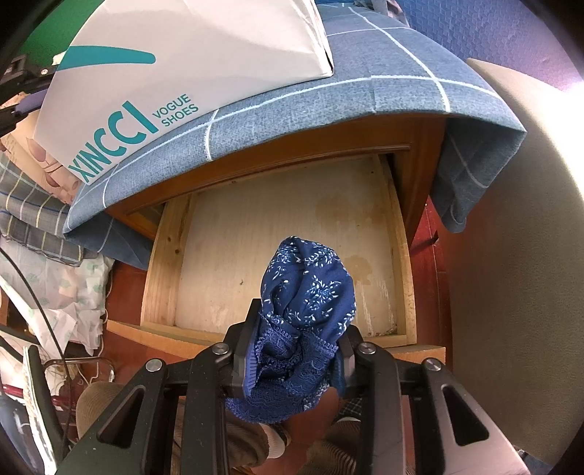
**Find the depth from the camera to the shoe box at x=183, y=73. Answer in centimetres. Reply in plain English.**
8.6cm or so.

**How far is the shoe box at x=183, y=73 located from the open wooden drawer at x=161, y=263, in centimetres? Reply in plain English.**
It comes to 30.7cm.

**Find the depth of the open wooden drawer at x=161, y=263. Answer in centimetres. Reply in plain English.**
32.1cm from the camera.

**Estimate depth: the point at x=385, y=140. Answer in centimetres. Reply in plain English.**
The point at x=385, y=140 sits about 15.5cm away.

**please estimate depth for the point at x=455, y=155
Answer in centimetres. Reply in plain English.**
13.5cm, roughly.

